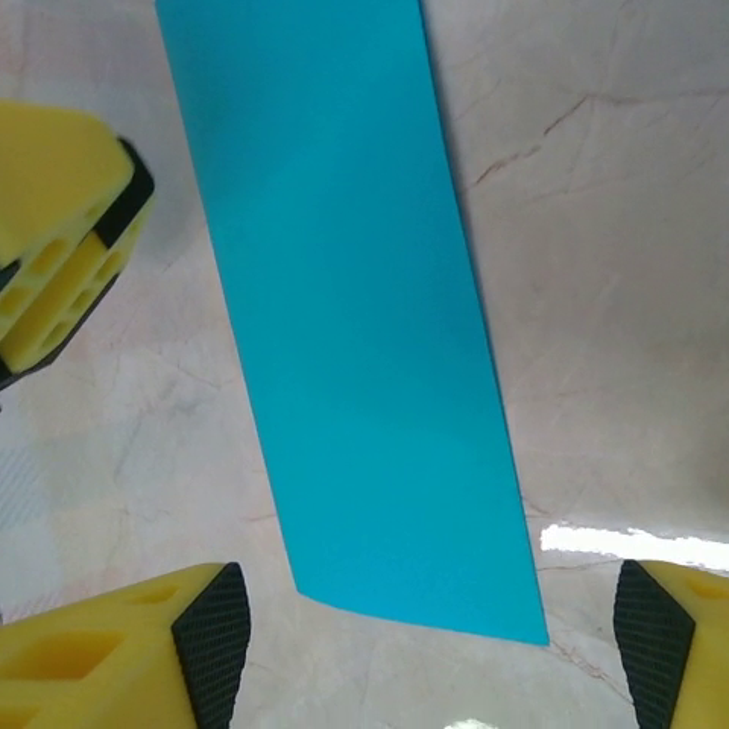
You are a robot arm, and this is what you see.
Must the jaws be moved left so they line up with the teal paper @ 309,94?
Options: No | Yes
Yes
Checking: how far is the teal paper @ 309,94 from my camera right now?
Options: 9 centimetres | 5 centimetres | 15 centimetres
15 centimetres
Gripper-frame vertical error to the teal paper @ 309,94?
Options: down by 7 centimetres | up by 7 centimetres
up by 7 centimetres
